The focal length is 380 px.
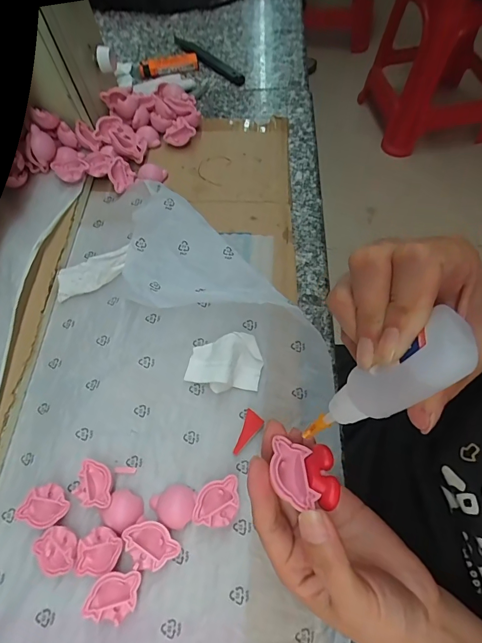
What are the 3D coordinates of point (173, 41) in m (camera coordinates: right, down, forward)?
(-0.099, -0.412, 0.565)

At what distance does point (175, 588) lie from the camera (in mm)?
252

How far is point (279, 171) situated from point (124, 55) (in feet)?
1.128

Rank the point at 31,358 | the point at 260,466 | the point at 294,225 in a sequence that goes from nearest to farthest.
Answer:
the point at 260,466, the point at 31,358, the point at 294,225

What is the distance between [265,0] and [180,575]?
0.754 metres

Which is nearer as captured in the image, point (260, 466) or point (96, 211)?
point (260, 466)

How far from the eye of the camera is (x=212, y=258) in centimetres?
32.7

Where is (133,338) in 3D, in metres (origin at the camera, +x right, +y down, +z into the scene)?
(-0.088, 0.014, 0.317)

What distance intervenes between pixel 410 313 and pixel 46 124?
0.415m

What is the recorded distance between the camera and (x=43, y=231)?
369 mm

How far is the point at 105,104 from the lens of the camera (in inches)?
17.55

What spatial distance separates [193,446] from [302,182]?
295 millimetres

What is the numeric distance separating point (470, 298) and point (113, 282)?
286mm

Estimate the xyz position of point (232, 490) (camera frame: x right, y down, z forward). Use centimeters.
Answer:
(-0.6, 11.7, 26.5)

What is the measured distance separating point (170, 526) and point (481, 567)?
0.217 meters

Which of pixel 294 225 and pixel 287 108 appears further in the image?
pixel 287 108

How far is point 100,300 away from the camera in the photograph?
34.6cm

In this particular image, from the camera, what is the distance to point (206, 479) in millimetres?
280

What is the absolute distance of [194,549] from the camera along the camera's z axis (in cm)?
26.1

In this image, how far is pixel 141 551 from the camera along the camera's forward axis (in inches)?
9.91

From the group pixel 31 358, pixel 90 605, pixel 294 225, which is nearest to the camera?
pixel 90 605

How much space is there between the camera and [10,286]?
34.1cm

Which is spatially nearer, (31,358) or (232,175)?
(31,358)
